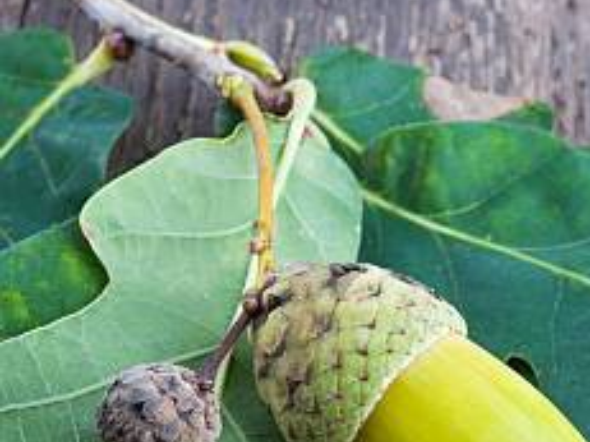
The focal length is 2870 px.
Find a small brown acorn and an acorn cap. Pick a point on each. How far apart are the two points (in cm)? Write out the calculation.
Small brown acorn: pixel (159, 422), depth: about 19.3 cm
Acorn cap: pixel (338, 351), depth: about 19.4 cm
Gap across the image: about 1.3 cm
Depth gap = 19.4 - 19.3 = 0.1 cm
Total distance = sqrt(gap across the image^2 + depth gap^2) = sqrt(1.3^2 + 0.1^2) = 1.3 cm
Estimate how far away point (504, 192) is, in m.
0.223
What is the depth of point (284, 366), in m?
0.196
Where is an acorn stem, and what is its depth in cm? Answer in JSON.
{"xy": [261, 167], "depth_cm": 21.0}
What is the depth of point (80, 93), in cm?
23.7
